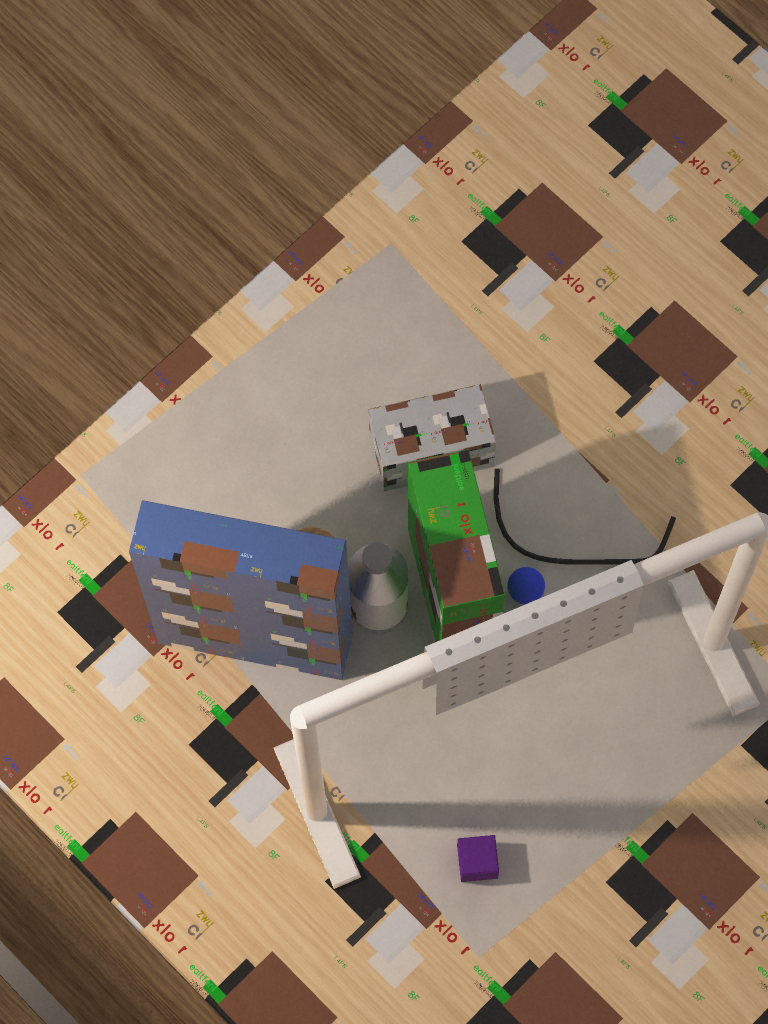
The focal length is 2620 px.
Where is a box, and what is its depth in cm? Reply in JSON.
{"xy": [244, 589], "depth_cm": 251.9}
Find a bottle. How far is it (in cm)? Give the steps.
Pixel: (378, 588)
Edges: (350, 588), (407, 588)
Size in the image = 407 − 350 = 57 px
Physical size ≈ 5.8 cm
Depth = focal length × physical size / size in the image = 2620 × 5.8 / 57 = 266.6 cm
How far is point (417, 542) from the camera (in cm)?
272.1
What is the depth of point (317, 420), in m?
2.86
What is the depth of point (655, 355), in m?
2.88
